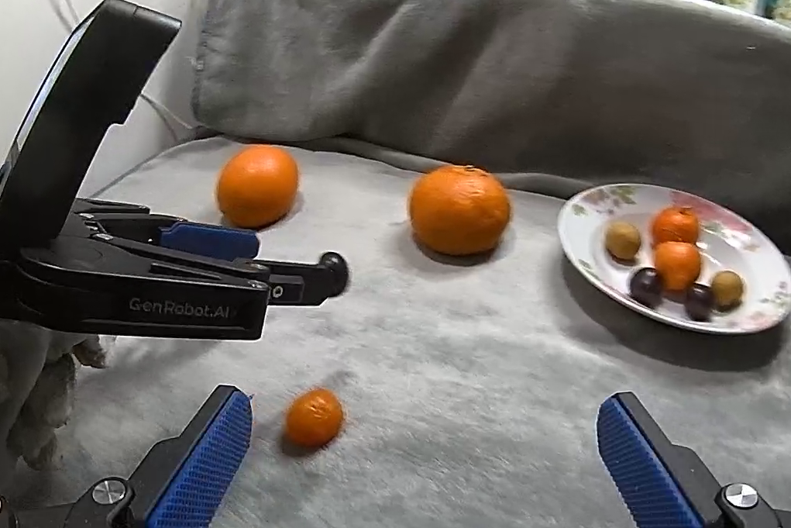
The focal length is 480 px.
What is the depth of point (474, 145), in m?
0.43
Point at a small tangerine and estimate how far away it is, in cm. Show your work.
Pixel: (311, 417)
Edge pixels: (296, 399), (331, 439)
Span in the image = sqrt((331 - 296)**2 + (439 - 399)**2) = 53 px
Physical span ~ 2.4 cm
Distance = focal length * physical span / span in the image = 480 * 2.4 / 53 = 21.7 cm
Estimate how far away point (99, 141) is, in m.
0.12
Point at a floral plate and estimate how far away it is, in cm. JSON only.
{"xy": [763, 311], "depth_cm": 24.6}
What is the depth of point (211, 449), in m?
0.09
